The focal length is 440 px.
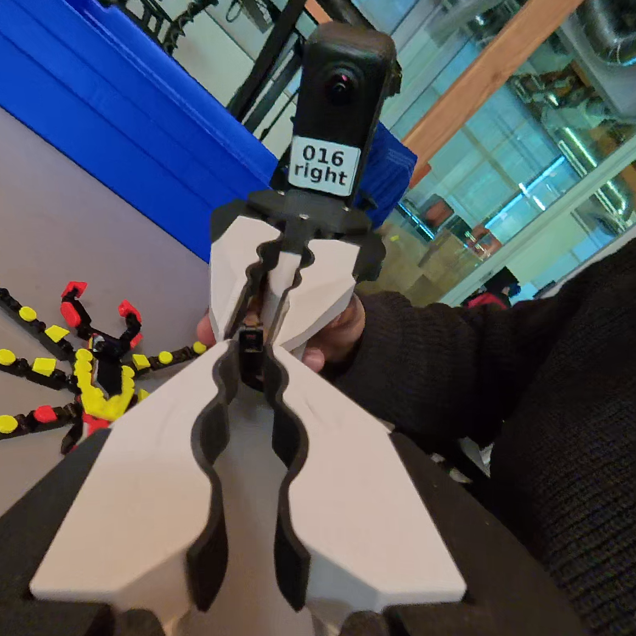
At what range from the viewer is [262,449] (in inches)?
11.91

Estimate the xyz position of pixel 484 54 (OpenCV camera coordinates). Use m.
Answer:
(0.820, -1.315, 2.692)

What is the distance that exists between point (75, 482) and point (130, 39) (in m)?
0.605

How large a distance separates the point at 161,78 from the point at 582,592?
2.065 ft

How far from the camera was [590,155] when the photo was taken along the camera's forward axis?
506.7cm

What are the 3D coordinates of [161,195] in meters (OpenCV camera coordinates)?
(-0.155, -0.114, 0.433)

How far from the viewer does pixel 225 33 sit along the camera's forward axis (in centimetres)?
505.0

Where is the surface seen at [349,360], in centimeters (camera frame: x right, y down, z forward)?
(2.2, 3.8, 36.3)

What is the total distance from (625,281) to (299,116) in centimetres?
23.9

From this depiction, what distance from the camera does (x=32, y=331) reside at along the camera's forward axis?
0.218 metres

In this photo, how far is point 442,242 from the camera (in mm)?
4922

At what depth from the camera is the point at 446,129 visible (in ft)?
9.213

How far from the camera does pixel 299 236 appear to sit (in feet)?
0.833

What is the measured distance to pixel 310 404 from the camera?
0.102 m

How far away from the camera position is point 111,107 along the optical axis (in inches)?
15.32

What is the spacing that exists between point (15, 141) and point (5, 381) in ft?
0.863
